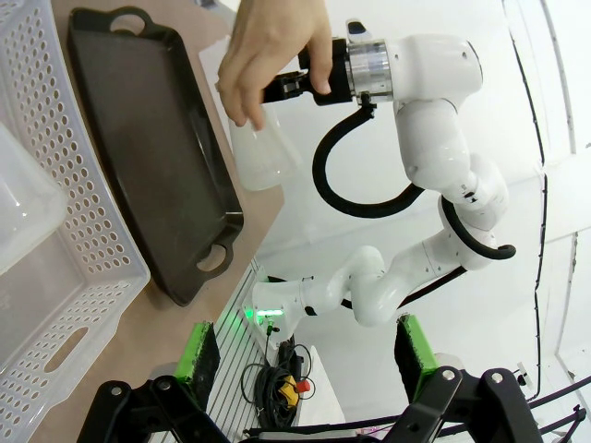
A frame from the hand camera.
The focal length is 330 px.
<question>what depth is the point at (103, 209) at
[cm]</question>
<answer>24.3 centimeters</answer>
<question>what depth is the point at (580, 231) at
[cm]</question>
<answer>149.0 centimeters</answer>
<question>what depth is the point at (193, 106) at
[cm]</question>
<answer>54.3 centimeters</answer>
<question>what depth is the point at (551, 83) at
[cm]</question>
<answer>120.1 centimeters</answer>
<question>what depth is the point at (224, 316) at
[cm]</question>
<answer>82.4 centimeters</answer>
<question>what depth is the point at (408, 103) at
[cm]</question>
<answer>40.6 centimeters</answer>
